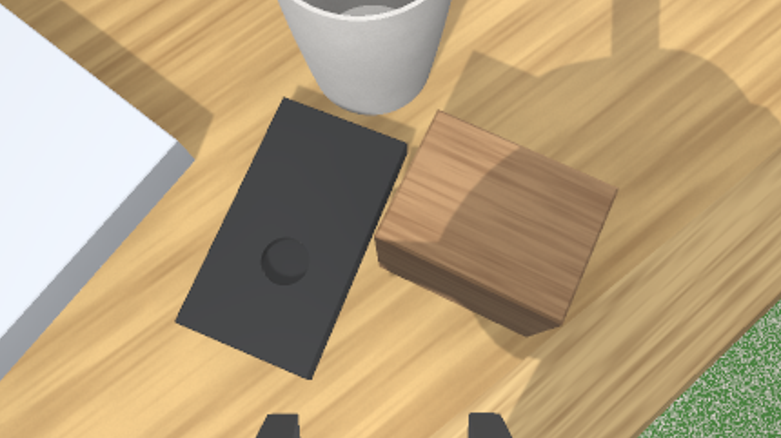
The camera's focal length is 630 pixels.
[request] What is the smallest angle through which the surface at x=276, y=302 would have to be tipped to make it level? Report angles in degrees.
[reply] ~0°
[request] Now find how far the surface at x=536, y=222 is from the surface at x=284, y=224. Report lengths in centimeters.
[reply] ~8 cm
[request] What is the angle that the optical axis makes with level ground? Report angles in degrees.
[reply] ~76°
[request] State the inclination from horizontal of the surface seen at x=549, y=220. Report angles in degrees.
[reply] ~0°
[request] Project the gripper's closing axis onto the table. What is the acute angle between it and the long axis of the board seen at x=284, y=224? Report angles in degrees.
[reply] ~67°
